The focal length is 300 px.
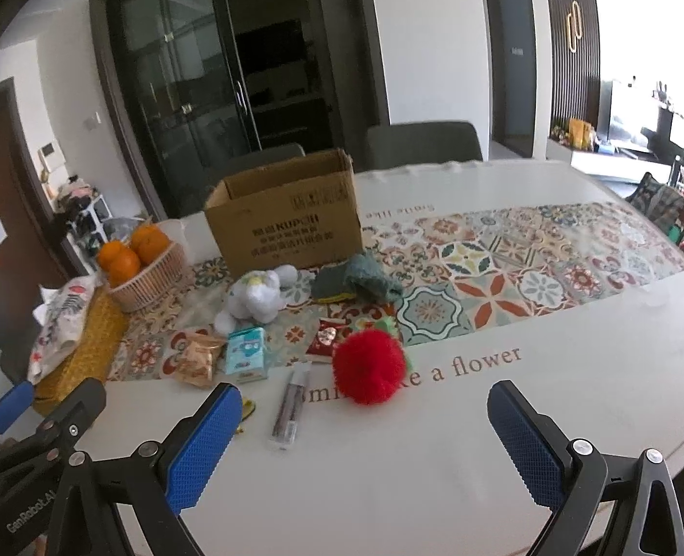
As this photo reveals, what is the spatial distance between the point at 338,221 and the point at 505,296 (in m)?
0.270

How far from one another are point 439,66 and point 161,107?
1.575 meters

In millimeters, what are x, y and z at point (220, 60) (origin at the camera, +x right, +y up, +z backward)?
(-679, 1191, -1213)

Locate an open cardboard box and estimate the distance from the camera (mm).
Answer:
(283,220), 436 mm

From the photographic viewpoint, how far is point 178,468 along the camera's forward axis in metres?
0.063

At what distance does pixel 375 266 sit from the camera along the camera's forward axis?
417 mm

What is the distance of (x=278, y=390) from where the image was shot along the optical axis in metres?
0.334

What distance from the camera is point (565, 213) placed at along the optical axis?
51.6cm

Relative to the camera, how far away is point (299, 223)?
443 millimetres

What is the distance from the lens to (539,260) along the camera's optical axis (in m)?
0.419

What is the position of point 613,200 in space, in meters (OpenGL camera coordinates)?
(0.720, 0.229, -0.537)

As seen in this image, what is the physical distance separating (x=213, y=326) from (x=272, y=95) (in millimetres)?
3494

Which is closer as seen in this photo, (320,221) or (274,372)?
(274,372)

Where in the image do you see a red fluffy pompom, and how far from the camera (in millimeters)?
[368, 364], 285 millimeters

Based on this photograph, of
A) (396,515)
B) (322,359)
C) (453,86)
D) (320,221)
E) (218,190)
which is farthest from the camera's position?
(453,86)

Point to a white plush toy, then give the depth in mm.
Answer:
(258, 295), 384 mm

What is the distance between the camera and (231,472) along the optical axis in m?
0.258

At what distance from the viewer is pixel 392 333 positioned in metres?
0.316

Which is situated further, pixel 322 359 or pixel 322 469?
pixel 322 359

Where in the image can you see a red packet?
(325, 341)

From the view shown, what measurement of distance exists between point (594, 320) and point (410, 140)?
70.4 centimetres
